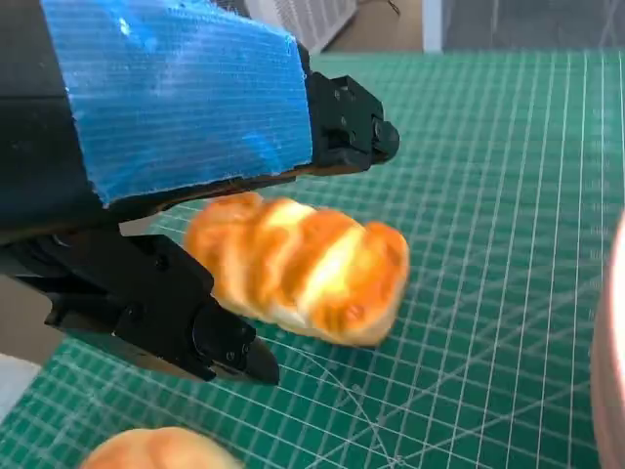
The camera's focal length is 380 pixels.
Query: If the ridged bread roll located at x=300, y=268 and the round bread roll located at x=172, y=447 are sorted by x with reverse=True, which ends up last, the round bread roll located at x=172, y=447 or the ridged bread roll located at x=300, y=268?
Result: the round bread roll
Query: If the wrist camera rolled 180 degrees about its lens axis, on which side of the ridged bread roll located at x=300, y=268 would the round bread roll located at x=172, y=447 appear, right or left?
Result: right
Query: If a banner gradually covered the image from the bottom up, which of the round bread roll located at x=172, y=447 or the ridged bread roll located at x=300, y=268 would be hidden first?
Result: the round bread roll
